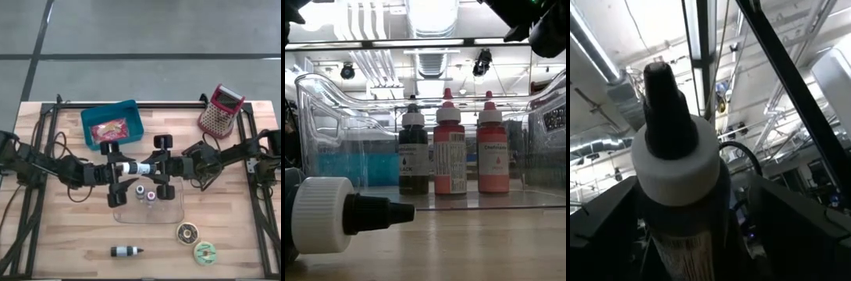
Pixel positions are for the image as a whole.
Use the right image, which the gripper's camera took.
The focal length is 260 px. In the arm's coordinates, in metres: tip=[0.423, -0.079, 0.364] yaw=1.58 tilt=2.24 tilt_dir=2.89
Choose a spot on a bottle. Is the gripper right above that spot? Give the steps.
Bottle: at (677, 156)
Where the gripper would land: (719, 245)
Gap right in the picture ≈ -0.008 m
Gap up in the picture ≈ -0.038 m, ignoring height (the point only appears above the landing spot because of the viewpoint)
Picture right, in the arm's axes = (cos(yaw), sin(yaw)) = (cos(1.58), sin(1.58)) = (-0.009, 1.000)
Picture up, in the arm's axes = (-sin(yaw), cos(yaw)) = (-1.000, -0.009)
Move = gap right × picture right + gap up × picture up = -0.008 × (-0.009, 1.000) + (-0.038) × (-1.000, -0.009) = (0.038, -0.008) m
Goal = tip + move = (0.423, -0.079) + (0.038, -0.008) = (0.461, -0.087) m
Length of the move = √(0.038² + (-0.008)²) = 0.039 m
Lined up (within 0.02 m)? 0.039 ≥ 0.02, so no
